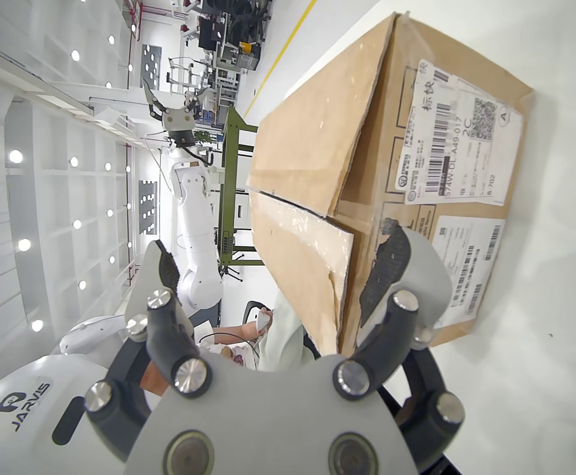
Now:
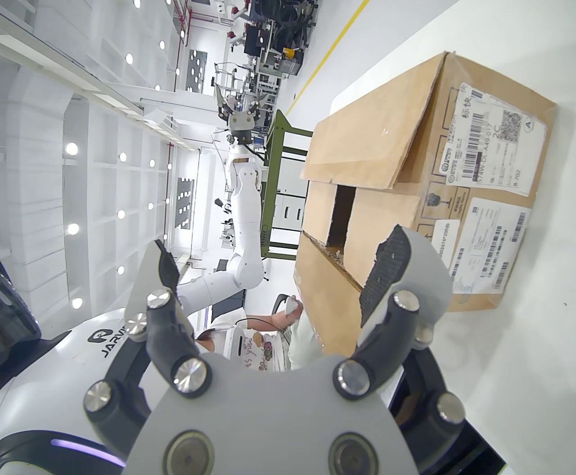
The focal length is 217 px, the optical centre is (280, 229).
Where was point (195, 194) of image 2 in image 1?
[159, 197]
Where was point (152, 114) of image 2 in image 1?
[103, 114]
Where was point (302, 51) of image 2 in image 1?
[259, 45]
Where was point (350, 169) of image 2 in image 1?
[290, 179]
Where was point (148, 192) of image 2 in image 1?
[106, 198]
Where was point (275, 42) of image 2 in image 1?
[230, 35]
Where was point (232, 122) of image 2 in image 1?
[168, 121]
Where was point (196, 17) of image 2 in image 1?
[148, 11]
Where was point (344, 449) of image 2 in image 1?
on the gripper
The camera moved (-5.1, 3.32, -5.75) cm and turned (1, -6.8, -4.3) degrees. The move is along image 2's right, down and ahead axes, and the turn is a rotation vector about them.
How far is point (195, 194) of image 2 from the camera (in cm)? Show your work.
In image 1: (159, 197)
Lens distortion: small
Corrected for the turn = (159, 197) rotated by (-1, 6.8, 4.3) degrees = (193, 195)
Parallax in x = 193 - 195 = -2 px, too small to triangulate
Depth by eye ≈ 702.1 cm
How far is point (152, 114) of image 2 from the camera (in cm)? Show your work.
In image 1: (103, 114)
Lens distortion: too large to triangulate
Depth by eye ≈ 547.6 cm
